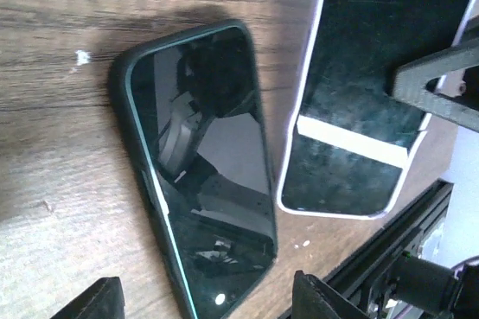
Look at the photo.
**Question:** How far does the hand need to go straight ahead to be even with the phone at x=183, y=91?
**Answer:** It's 0.065 m.

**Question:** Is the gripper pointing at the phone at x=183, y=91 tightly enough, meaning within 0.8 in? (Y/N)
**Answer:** N

